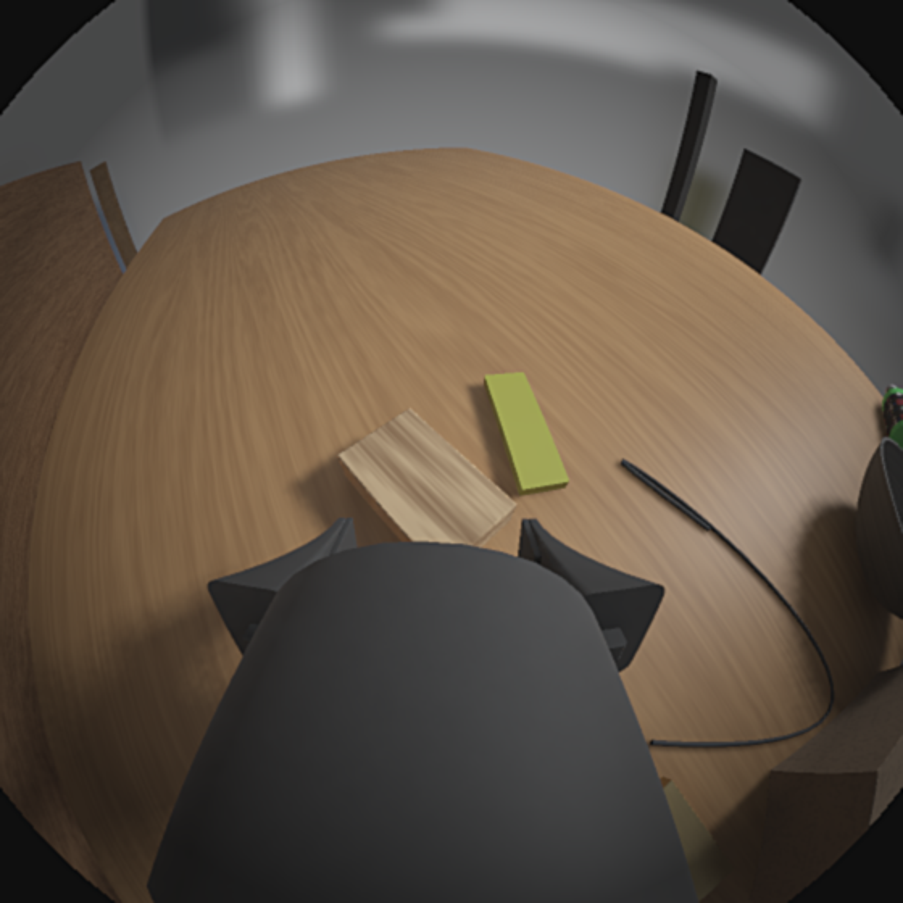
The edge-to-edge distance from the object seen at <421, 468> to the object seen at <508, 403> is 0.5 in.
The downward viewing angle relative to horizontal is 55°.
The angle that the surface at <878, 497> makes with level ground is 72°.
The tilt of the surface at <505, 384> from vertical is 90°.
